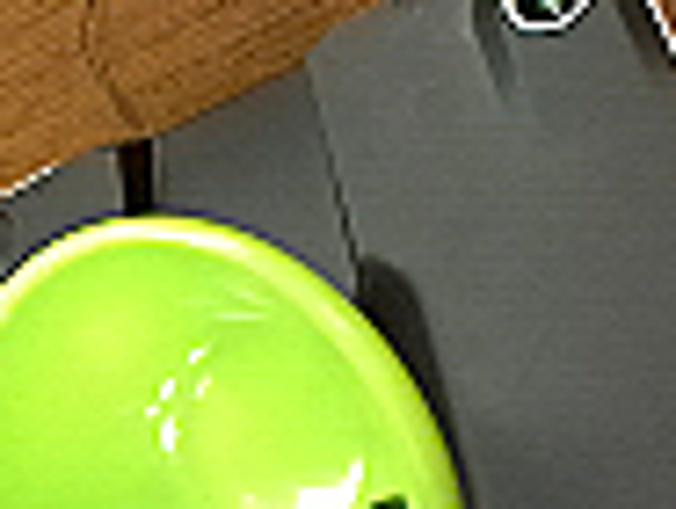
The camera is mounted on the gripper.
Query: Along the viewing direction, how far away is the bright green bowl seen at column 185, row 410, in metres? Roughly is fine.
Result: about 0.16 m
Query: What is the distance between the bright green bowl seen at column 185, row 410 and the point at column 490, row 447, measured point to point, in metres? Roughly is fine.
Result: about 0.28 m
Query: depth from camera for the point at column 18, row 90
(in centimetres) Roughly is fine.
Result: about 94 cm
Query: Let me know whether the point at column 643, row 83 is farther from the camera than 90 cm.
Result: no
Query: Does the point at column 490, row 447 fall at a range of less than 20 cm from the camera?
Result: no
